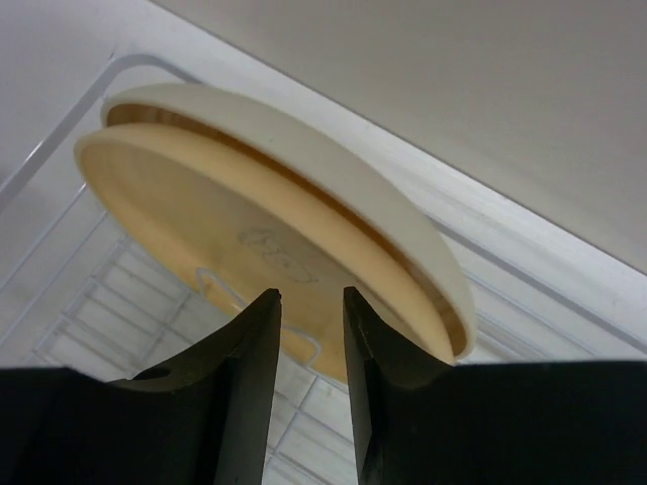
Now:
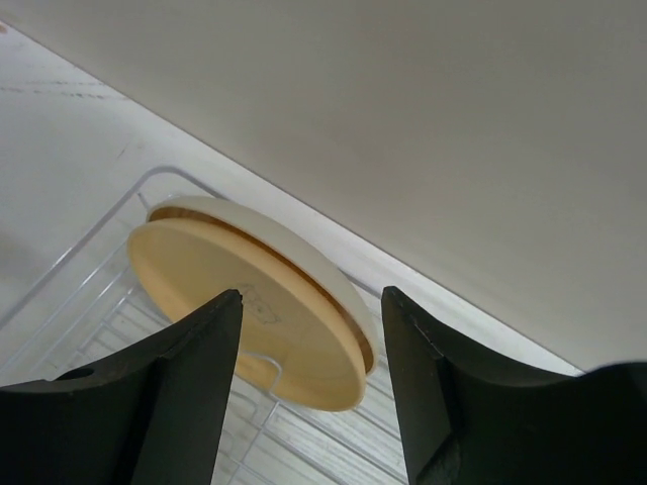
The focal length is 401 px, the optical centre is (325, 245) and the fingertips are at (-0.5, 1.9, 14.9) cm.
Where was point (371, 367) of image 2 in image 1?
[464, 347]
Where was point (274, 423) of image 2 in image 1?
[314, 401]
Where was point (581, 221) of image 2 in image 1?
out of view
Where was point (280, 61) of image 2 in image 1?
out of view
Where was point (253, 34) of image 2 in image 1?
out of view
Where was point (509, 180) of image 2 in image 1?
out of view
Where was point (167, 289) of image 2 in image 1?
[162, 235]
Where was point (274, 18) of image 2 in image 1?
out of view
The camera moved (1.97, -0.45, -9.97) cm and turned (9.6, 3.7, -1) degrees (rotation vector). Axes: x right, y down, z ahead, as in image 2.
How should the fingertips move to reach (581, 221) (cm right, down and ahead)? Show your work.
Match in image 1: out of view, so can't triangulate
Estimated depth ≈ 29.6 cm
Right of the camera ≈ 19.2 cm
Down from the camera ≈ -1.8 cm
From the fingertips = (right, down, depth) − fingertips = (19.2, -1.8, 29.6) − (-0.5, 1.9, 14.9) = (19.7, -3.7, 14.7) cm
Between the fingers? no
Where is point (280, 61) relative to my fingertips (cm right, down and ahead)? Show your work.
Match in image 1: out of view, so can't triangulate
Estimated depth ≈ 32.2 cm
Right of the camera = (x − centre x) × depth / focal length = (280 − 325) × 32.2 / 401 = -3.6 cm
Down from the camera = (y − centre y) × depth / focal length = (61 − 245) × 32.2 / 401 = -14.8 cm
From the fingertips = (right, down, depth) − fingertips = (-3.6, -14.8, 32.2) − (-0.5, 1.9, 14.9) = (-3.1, -16.7, 17.3) cm
Between the fingers? no
